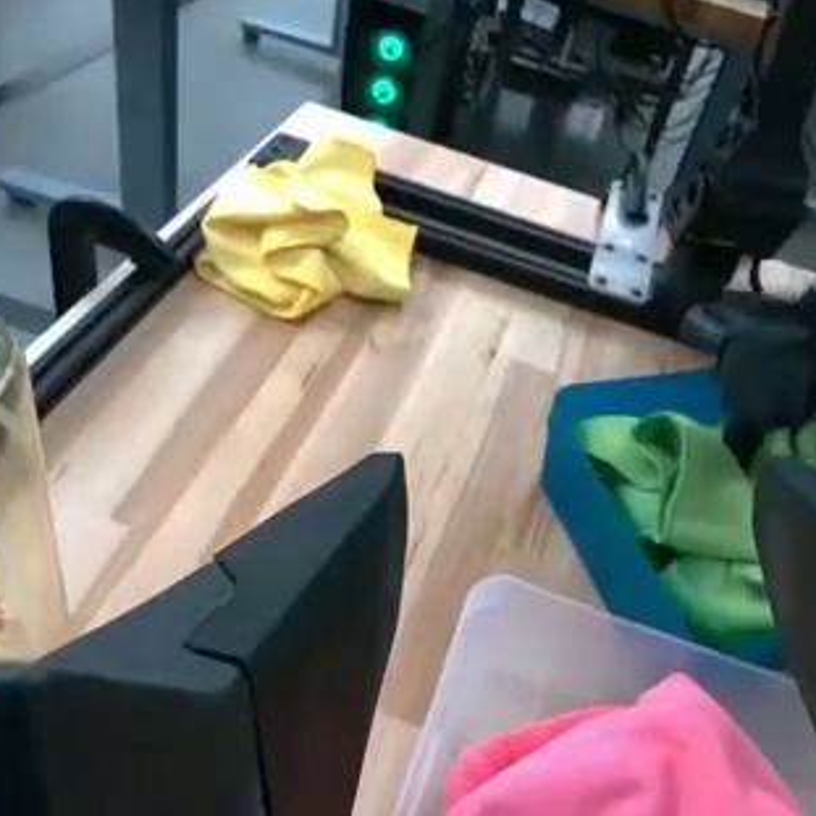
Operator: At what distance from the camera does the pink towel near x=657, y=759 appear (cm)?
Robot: 34.4
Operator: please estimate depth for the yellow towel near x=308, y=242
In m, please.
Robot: 0.625
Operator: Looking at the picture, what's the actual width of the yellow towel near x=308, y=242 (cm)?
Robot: 13.5
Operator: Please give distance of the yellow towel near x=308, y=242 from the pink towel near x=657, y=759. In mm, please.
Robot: 428
